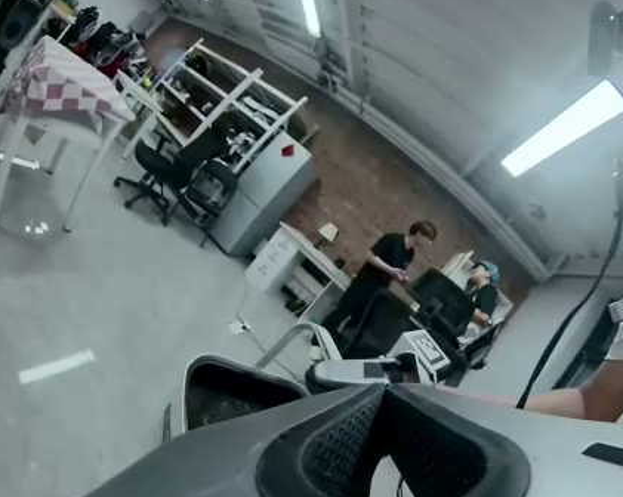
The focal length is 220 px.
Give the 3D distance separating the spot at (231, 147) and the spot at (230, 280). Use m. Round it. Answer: Roughly 1.51 meters
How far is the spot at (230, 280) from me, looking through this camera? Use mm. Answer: Roughly 2166 millimeters
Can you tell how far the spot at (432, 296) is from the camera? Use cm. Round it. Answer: Roughly 83 centimeters
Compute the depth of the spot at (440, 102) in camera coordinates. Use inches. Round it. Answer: Roughly 76 inches
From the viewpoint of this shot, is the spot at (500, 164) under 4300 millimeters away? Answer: Yes
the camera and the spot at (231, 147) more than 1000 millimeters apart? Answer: Yes
